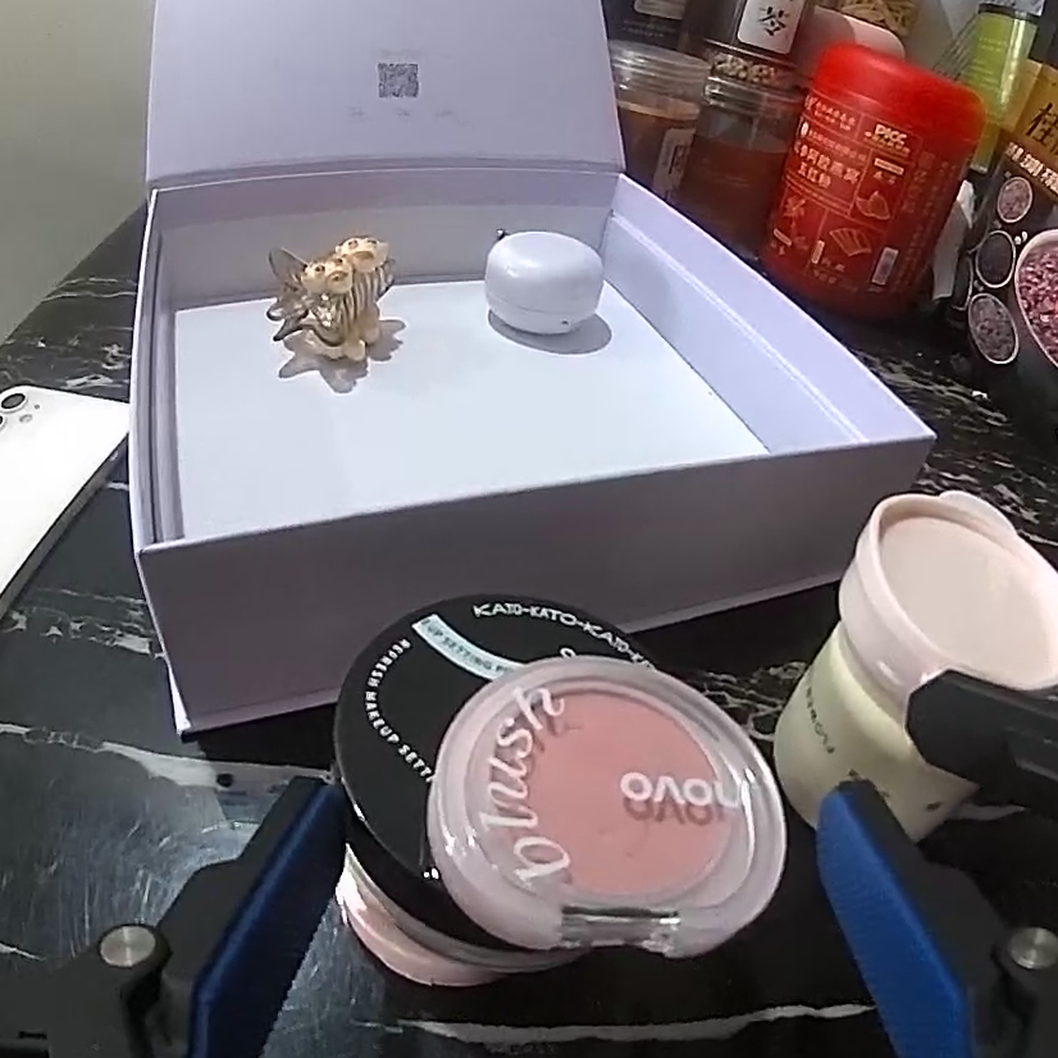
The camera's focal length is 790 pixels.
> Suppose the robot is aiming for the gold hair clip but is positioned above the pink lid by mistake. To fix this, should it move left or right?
left
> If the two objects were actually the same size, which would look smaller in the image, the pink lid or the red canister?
the red canister
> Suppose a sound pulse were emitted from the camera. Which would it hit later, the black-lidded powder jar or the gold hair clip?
the gold hair clip
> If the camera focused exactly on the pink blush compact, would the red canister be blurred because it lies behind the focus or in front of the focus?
behind the focus
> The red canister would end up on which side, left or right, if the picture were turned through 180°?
left
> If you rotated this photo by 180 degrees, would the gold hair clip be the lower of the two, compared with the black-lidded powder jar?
yes
